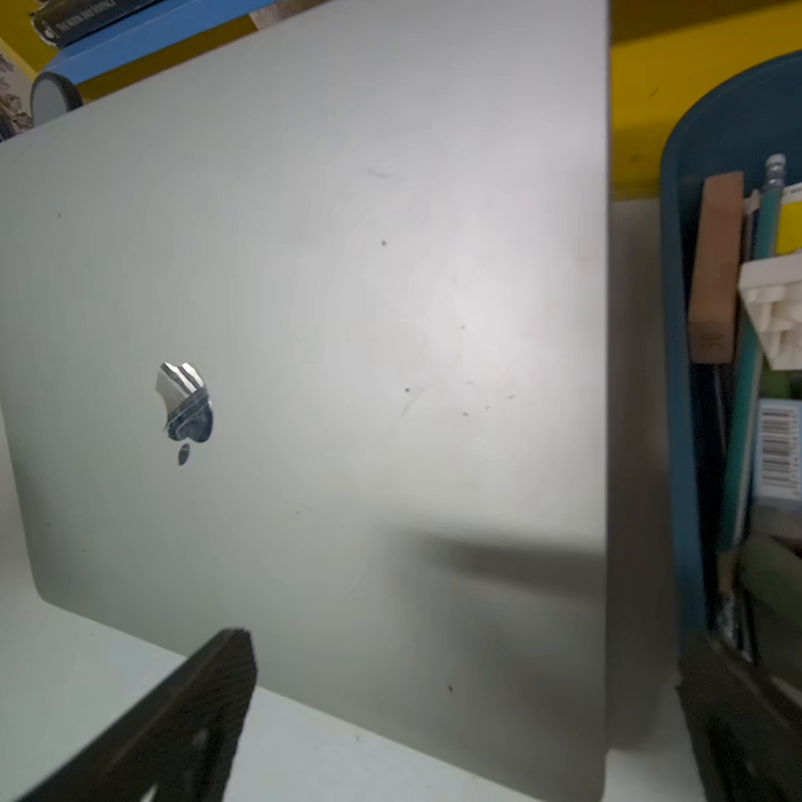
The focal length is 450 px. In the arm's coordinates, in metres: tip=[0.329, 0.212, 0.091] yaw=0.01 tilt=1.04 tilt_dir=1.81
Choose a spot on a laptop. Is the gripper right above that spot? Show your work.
Laptop: at (289, 254)
Going straight down, the gripper lands at: (504, 662)
Error right in the picture ≈ -0.044 m
Error up in the picture ≈ 0.098 m
Picture right, in the arm's axes = (cos(yaw), sin(yaw)) = (cos(0.01), sin(0.01)) = (1.000, 0.010)
Picture up, in the arm's axes = (-sin(yaw), cos(yaw)) = (-0.010, 1.000)
Move = error right * picture right + error up * picture up = -0.044 * (1.000, 0.010) + 0.098 * (-0.010, 1.000) = (-0.045, 0.098) m
New position = tip + move = (0.329, 0.212) + (-0.045, 0.098) = (0.284, 0.310) m
Distance to move = sqrt((-0.045)^2 + 0.098^2) = 0.108 m
Lined up (within 0.02 m)? 0.108 >= 0.02, so no
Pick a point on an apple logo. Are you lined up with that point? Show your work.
Apple logo: at (182, 388)
Going straight down, the gripper lands at: (504, 662)
Error right in the picture ≈ -0.106 m
Error up in the picture ≈ 0.081 m
Picture right, in the arm's axes = (cos(yaw), sin(yaw)) = (cos(0.01), sin(0.01)) = (1.000, 0.010)
Picture up, in the arm's axes = (-sin(yaw), cos(yaw)) = (-0.010, 1.000)
Move = error right * picture right + error up * picture up = -0.106 * (1.000, 0.010) + 0.081 * (-0.010, 1.000) = (-0.107, 0.080) m
New position = tip + move = (0.329, 0.212) + (-0.107, 0.080) = (0.222, 0.292) m
Distance to move = sqrt((-0.107)^2 + 0.080^2) = 0.134 m
Lined up (within 0.02 m)? 0.134 >= 0.02, so no
